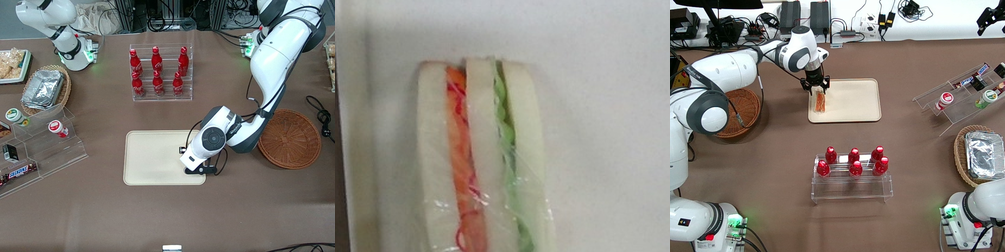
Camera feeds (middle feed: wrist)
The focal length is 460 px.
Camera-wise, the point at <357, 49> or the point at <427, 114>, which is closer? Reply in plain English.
The point at <427, 114> is in front.
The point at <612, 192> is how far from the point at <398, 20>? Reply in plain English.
They're about 13 centimetres apart.
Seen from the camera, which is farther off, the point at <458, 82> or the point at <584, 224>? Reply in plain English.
The more distant is the point at <584, 224>.
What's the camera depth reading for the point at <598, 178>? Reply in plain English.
Maybe 23 centimetres.
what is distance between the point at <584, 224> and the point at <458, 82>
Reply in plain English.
That's roughly 11 centimetres.
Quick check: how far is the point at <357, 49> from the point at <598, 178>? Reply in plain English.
Best guess: 13 centimetres.
